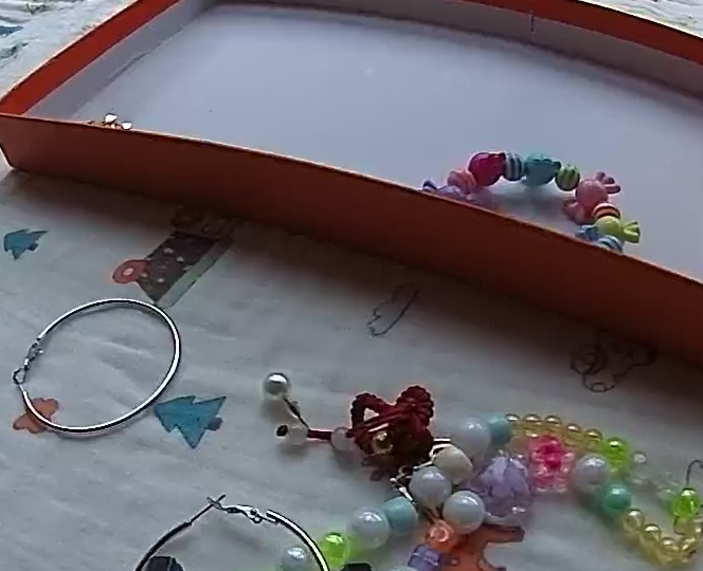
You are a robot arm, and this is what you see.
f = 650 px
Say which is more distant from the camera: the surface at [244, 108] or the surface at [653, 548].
Of the surface at [244, 108] and the surface at [653, 548], the one farther from the camera is the surface at [244, 108].

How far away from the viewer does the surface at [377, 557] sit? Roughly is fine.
As far as I can tell, the surface at [377, 557] is 5 inches from the camera.

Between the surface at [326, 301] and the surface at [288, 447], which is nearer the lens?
Between the surface at [288, 447] and the surface at [326, 301], the one closer to the camera is the surface at [288, 447].

